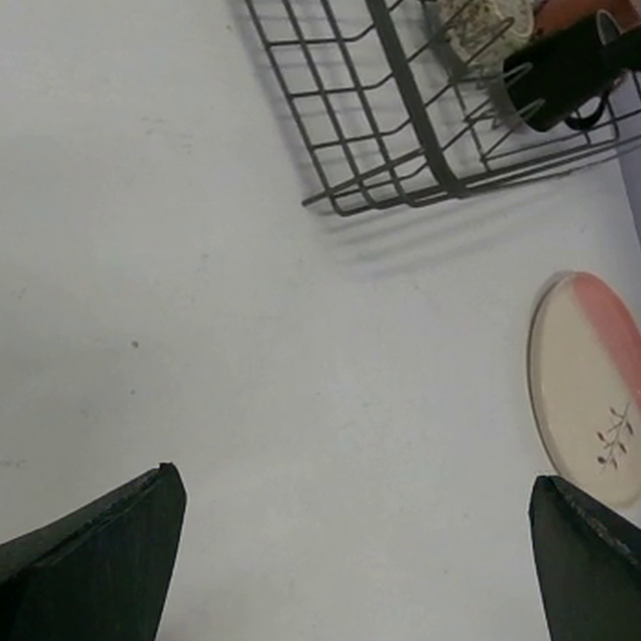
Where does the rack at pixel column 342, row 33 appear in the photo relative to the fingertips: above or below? above
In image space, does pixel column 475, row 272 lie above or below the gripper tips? above
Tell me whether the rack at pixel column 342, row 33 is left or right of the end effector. left
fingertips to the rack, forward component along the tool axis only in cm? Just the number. 40.0
